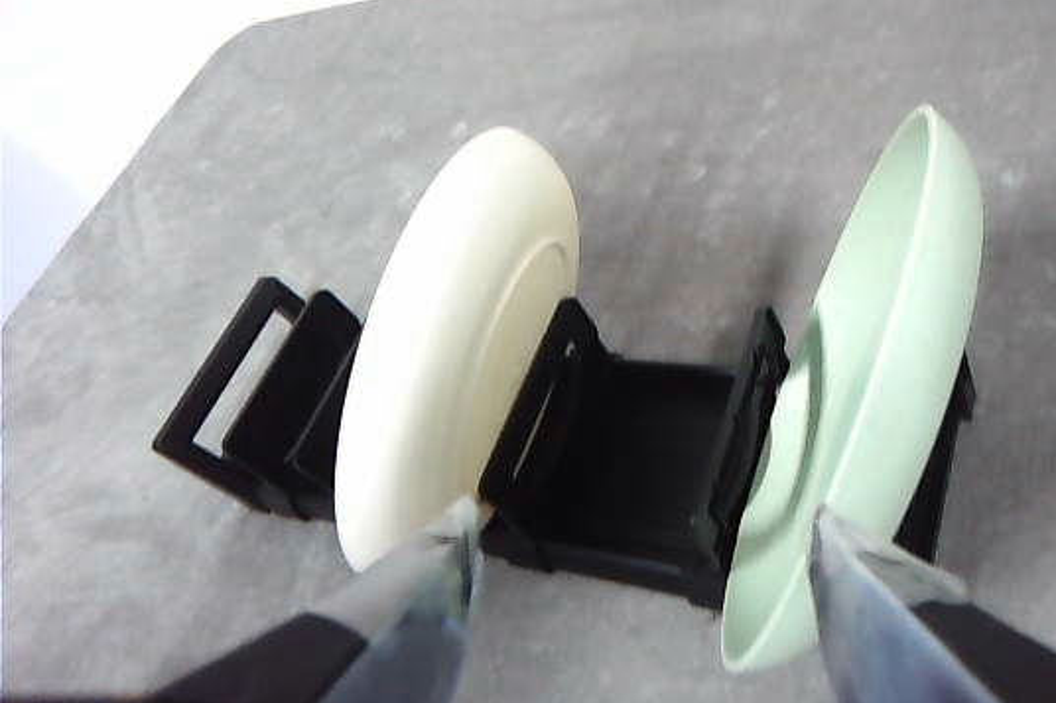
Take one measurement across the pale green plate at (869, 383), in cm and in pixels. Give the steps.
Real size ≈ 16.1 cm
Edge pixels: (764, 667), (958, 140)
Size in pixels = √((958 − 764)² + (667 − 140)²) = 562 px
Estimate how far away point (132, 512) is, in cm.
57.8
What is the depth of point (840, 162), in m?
0.50
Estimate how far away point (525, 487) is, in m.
0.41
